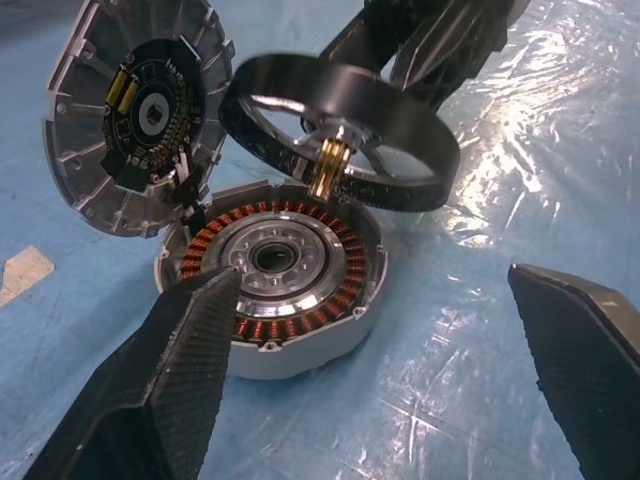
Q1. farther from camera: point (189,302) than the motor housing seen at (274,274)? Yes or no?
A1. No.

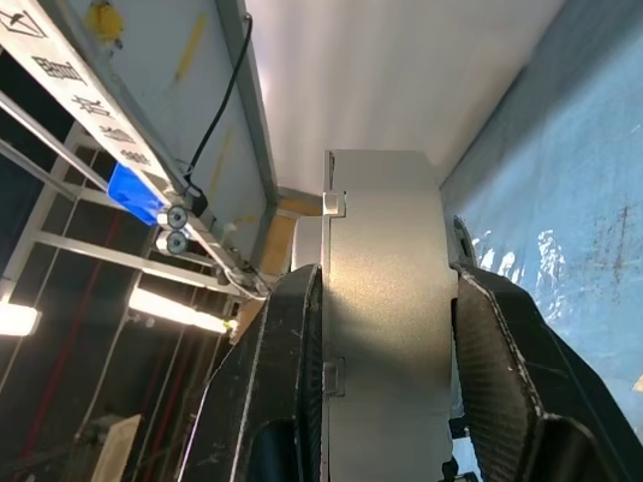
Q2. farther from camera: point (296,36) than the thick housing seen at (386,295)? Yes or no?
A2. Yes.

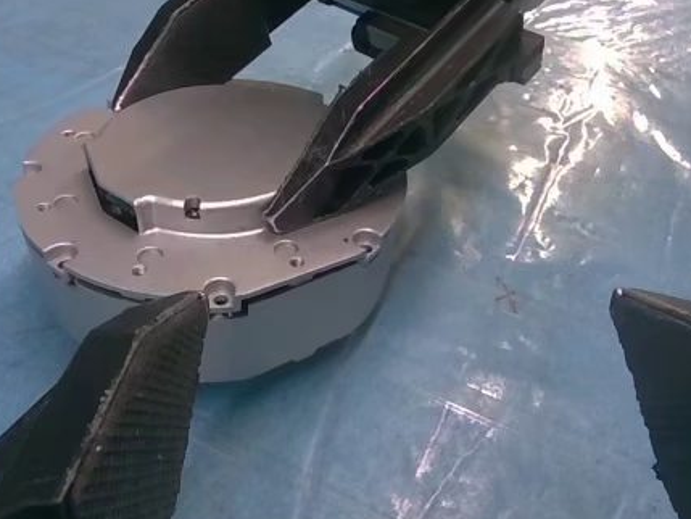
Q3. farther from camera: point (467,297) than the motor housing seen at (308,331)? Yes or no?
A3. Yes.

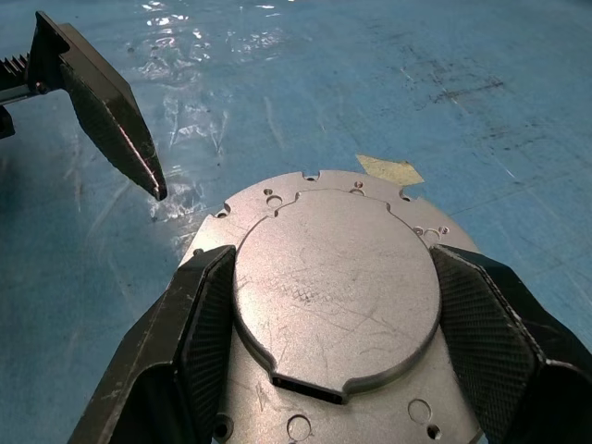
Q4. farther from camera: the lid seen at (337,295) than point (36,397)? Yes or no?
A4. No.

